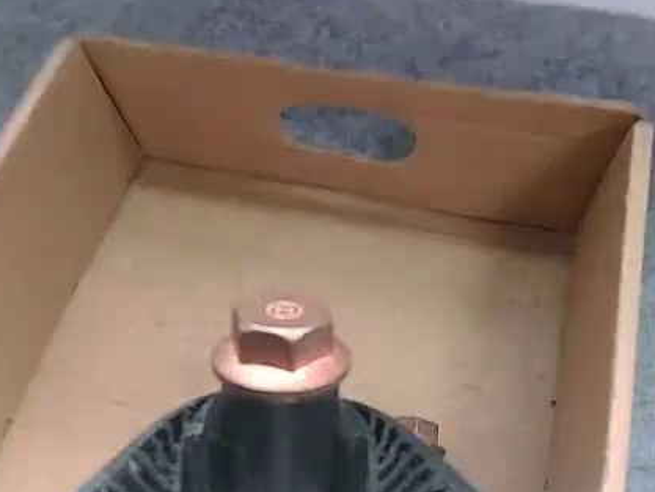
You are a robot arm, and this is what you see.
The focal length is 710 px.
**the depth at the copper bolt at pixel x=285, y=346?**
Roughly 10.3 cm

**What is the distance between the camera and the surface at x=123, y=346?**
Roughly 25.7 cm

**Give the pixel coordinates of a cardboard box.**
x=371, y=195

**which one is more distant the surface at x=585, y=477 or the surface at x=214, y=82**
The surface at x=214, y=82

